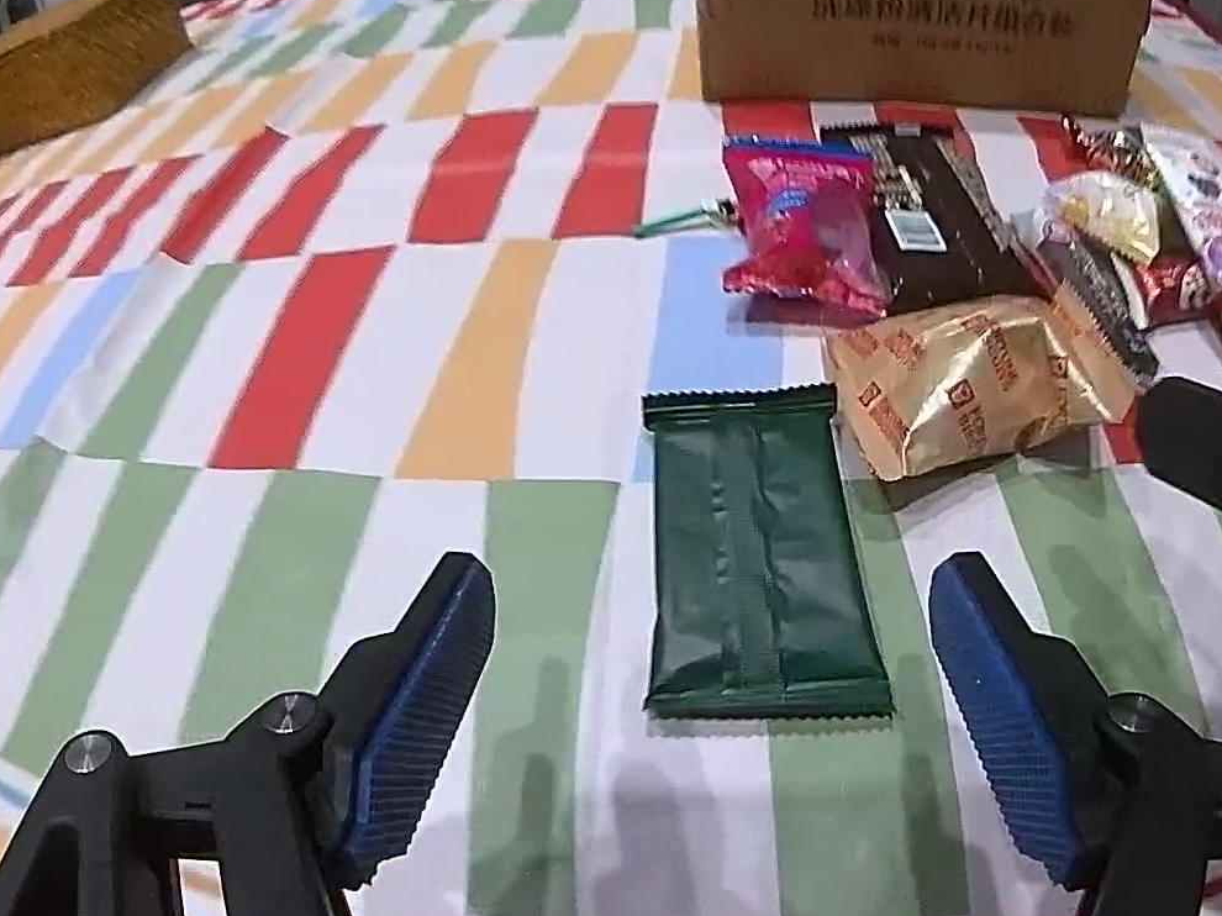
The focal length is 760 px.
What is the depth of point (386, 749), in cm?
7.1
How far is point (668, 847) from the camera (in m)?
0.133
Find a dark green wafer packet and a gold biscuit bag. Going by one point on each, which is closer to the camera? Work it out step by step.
Dark green wafer packet: at (764, 621), depth ≈ 16.6 cm
Gold biscuit bag: at (936, 388), depth ≈ 18.7 cm
Compare the depths: 16.6 < 18.7
Answer: dark green wafer packet
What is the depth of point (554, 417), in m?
0.219
